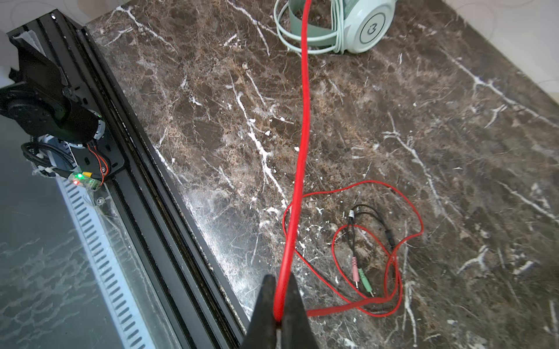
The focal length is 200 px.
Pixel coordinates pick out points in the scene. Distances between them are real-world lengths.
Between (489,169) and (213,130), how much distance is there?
51.8cm

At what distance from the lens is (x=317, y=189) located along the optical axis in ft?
1.146

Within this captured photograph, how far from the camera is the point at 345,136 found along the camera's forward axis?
0.374 metres

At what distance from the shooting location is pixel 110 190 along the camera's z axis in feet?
1.129

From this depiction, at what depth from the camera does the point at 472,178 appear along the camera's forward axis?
356 millimetres

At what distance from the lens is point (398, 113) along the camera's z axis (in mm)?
386

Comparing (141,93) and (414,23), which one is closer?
(141,93)

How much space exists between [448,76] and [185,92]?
0.543 metres

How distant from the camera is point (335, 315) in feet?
0.994

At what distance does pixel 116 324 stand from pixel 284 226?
0.288m

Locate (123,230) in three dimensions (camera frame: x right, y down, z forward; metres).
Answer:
(-0.258, 0.091, 0.325)

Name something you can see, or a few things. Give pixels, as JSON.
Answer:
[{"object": "red cable", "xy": [306, 121]}]

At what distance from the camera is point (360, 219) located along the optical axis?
1.108 ft

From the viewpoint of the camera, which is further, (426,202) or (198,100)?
(198,100)

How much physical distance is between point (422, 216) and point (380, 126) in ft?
0.551

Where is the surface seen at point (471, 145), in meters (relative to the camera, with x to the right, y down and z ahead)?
(0.364, -0.046, 0.371)

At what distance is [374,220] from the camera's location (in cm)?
33.7
